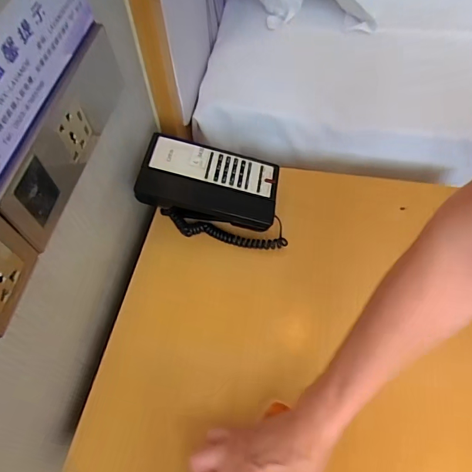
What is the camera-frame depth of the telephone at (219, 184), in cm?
59.0
